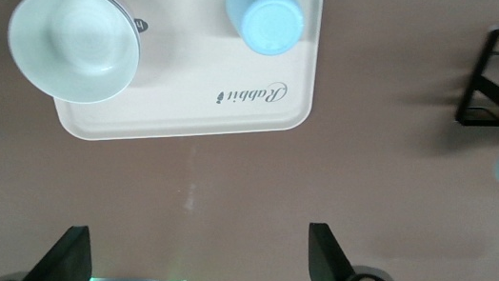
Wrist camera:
Prompt: In the camera image, which side of the light blue cup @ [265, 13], left or right, is the one farther from the gripper?
Response: Right.

Prompt: Would pushing the light blue cup toward the gripper mean moving it leftward in the camera's view?
Response: Yes.

